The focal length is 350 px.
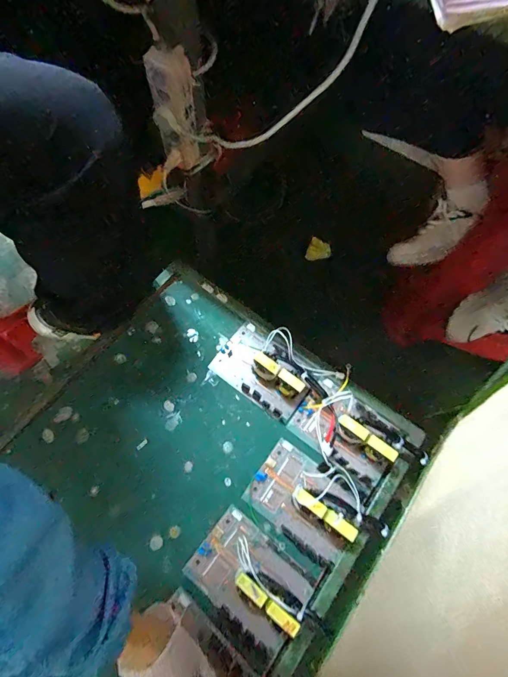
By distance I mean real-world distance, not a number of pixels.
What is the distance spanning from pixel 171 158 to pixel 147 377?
0.367m

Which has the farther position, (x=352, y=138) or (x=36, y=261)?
(x=352, y=138)

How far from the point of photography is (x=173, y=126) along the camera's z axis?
19.85 inches

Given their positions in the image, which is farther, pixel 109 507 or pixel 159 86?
pixel 109 507

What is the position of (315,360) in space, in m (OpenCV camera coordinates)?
(0.109, 0.039, 0.615)

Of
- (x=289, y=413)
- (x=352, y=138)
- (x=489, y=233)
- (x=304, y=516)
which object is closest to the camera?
(x=304, y=516)

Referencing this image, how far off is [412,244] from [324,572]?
2.078 feet

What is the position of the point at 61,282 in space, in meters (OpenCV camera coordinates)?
(-0.350, -0.101, 0.627)

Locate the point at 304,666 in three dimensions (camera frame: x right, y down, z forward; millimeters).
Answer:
(66, 433, 457)

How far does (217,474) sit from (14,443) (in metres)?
0.323

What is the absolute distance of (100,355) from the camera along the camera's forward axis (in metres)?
0.616

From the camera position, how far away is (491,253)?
65.4 cm

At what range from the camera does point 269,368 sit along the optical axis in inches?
22.04

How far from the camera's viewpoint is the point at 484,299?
2.131ft

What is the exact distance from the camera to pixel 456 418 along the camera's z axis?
43.4 centimetres

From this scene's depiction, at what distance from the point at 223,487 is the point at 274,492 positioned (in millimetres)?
80

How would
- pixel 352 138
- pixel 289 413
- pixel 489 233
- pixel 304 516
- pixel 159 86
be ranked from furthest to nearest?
pixel 352 138 → pixel 489 233 → pixel 289 413 → pixel 304 516 → pixel 159 86

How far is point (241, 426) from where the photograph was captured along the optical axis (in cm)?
58.1

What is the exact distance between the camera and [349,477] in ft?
1.754

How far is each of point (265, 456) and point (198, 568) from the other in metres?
0.183

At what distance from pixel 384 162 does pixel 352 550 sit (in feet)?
2.420

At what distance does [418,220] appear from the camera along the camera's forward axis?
0.726m

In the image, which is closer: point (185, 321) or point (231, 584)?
point (231, 584)
